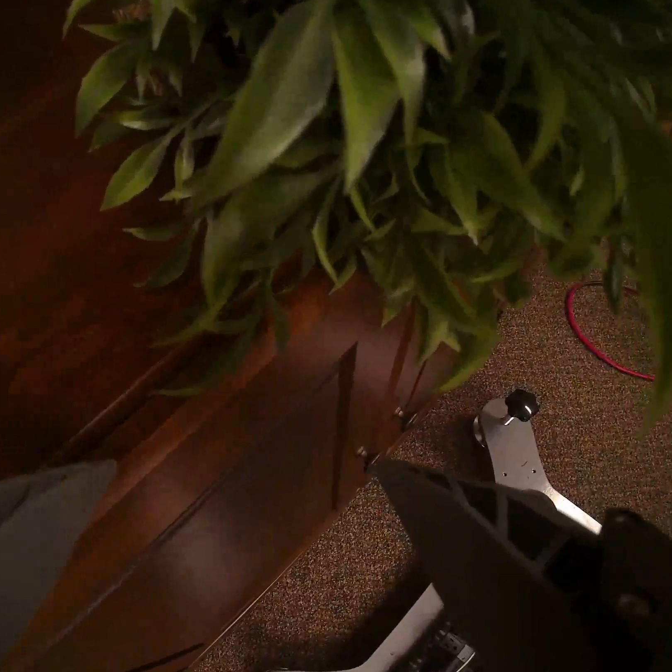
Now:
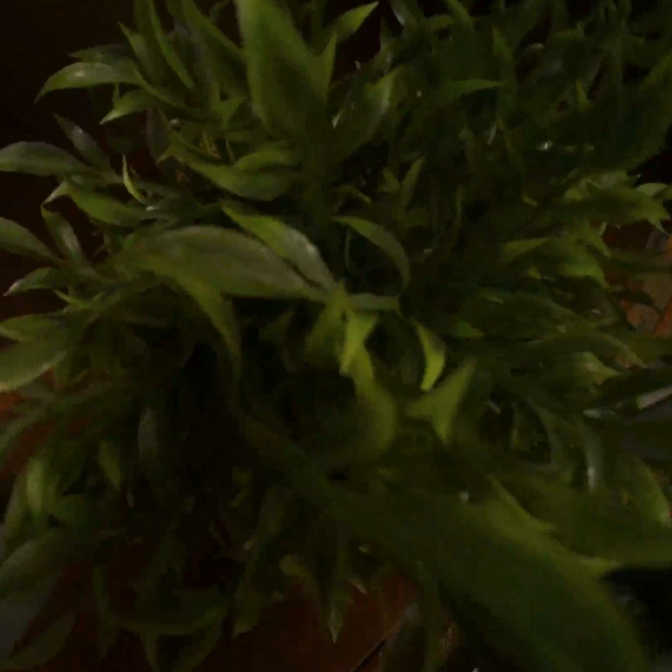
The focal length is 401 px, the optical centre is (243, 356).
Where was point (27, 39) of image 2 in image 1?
out of view
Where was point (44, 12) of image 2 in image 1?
out of view
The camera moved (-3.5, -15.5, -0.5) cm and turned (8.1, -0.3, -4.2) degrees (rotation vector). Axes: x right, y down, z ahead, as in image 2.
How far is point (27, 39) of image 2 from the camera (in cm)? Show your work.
In image 1: out of view, so can't triangulate
Depth by eye ≈ 18.4 cm
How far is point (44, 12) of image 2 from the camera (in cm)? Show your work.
In image 1: out of view, so can't triangulate
Depth by eye ≈ 18.0 cm
